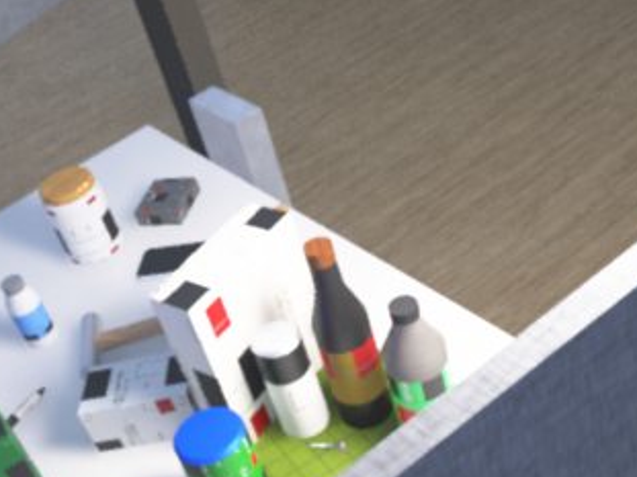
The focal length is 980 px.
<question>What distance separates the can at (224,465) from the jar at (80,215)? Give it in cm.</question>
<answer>Around 57 cm</answer>
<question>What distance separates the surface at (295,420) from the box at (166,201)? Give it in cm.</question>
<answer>Around 54 cm</answer>
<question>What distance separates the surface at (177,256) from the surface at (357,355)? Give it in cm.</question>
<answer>Around 47 cm</answer>
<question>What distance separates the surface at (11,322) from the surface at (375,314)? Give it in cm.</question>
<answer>Around 53 cm</answer>
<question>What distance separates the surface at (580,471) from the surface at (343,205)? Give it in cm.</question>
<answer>Around 248 cm</answer>
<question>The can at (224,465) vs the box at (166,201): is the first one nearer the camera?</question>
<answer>Yes</answer>
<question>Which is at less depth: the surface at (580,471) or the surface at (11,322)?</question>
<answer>The surface at (580,471)</answer>
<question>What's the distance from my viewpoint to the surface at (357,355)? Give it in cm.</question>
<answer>Around 98 cm</answer>
